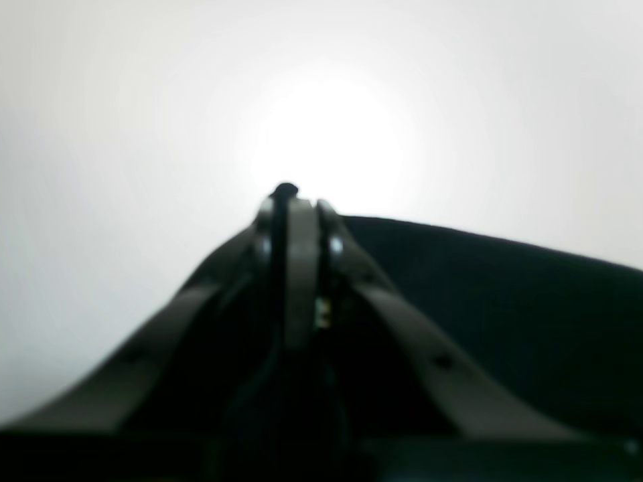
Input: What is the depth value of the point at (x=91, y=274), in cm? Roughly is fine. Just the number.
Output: 12
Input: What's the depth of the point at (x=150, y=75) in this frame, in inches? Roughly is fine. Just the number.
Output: 5
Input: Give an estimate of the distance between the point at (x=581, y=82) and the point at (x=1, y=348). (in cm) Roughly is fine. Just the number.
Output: 23
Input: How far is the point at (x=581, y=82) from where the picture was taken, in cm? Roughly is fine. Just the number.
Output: 15
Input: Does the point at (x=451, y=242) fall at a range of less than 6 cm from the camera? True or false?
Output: false
